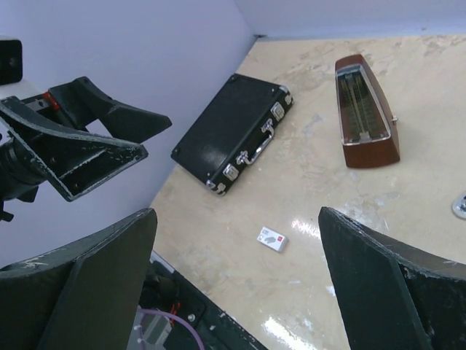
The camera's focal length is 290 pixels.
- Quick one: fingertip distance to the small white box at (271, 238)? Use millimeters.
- That's about 428 millimeters.
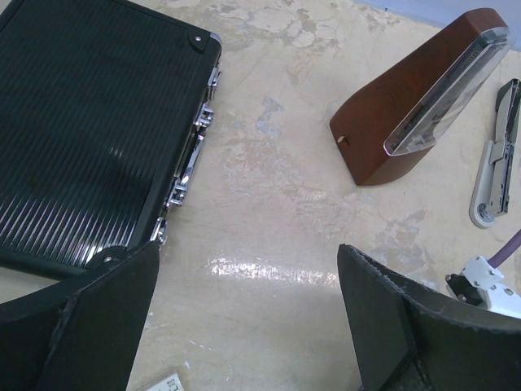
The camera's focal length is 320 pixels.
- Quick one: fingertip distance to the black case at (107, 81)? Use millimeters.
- That's about 256 millimeters.
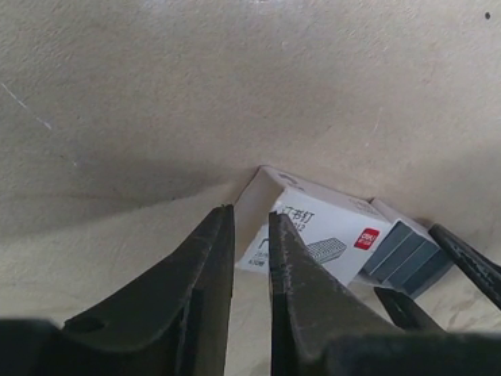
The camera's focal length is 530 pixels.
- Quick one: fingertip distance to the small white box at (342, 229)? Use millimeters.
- That's about 38 millimeters.
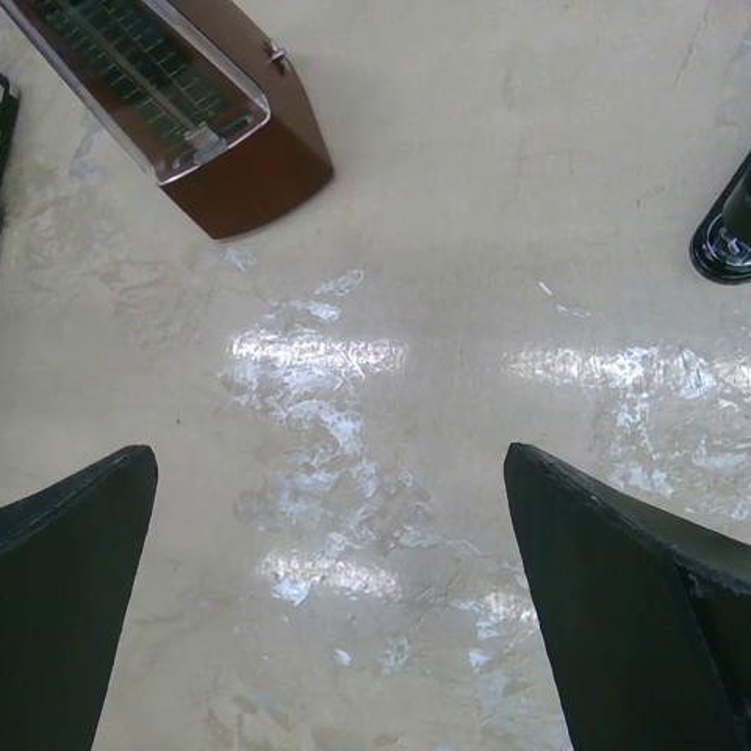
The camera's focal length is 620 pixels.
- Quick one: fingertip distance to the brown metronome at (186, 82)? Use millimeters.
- That's about 233 millimeters.
